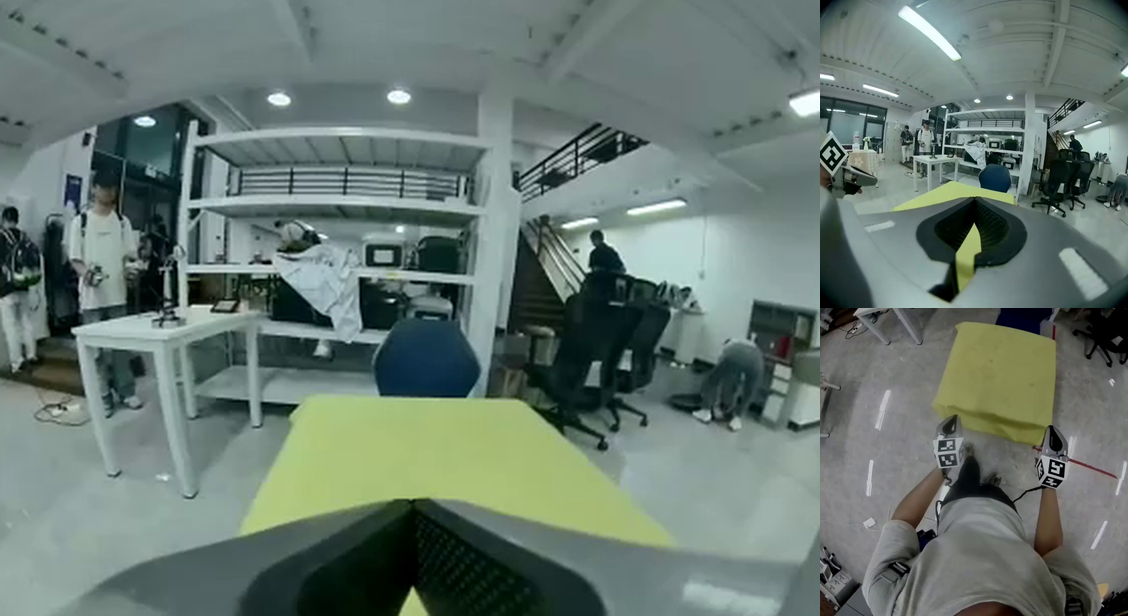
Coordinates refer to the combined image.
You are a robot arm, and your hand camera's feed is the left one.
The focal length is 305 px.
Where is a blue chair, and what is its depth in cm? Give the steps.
Location: (427, 360)
Endpoints: (374, 358), (475, 358)
Span in the image = 475 - 374 = 101 px
Real span ≈ 42.0 cm
Depth = focal length × real span / span in the image = 305 × 42.0 / 101 = 126.8 cm
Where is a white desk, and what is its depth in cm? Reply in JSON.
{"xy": [162, 336], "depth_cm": 97.2}
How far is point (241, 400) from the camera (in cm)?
218.3
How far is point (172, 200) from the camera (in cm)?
555.5
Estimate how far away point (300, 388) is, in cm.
214.4
